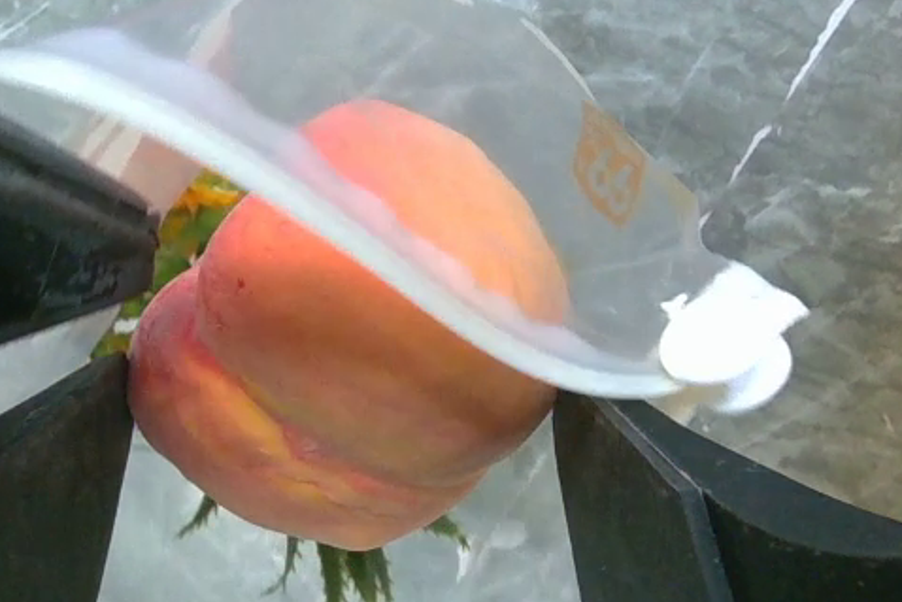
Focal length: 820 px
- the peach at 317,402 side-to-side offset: left 0.004 m
